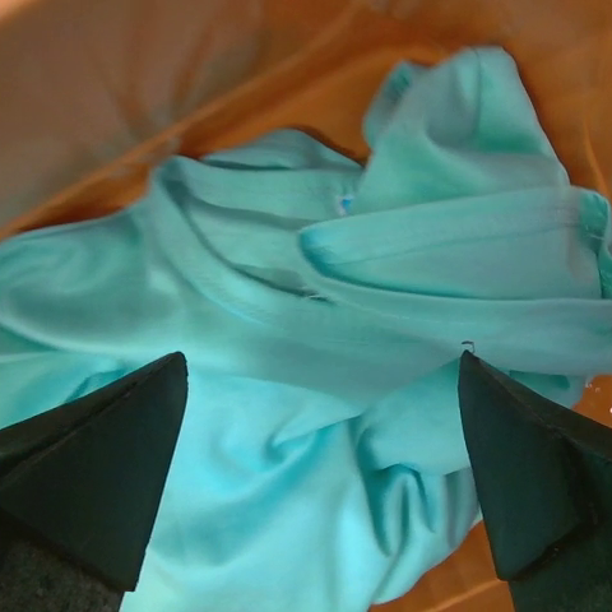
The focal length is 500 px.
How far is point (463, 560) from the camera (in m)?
0.258
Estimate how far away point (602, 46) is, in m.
0.155
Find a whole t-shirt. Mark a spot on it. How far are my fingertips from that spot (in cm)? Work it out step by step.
Where the fingertips would meet: at (319, 365), depth ≈ 14.9 cm
Whole t-shirt: at (323, 286), depth ≈ 17.4 cm
Ahead = object depth - fingertip depth = 17.4 - 14.9 = 2.5 cm
Right of the fingertips ≈ 0.0 cm
Down from the fingertips ≈ -2.4 cm
Total distance = sqrt(ahead^2 + right^2 + down^2) = sqrt(2.5^2 + 0.0^2 + (-2.4)^2) = 3.5 cm
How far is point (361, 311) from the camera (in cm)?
18.2
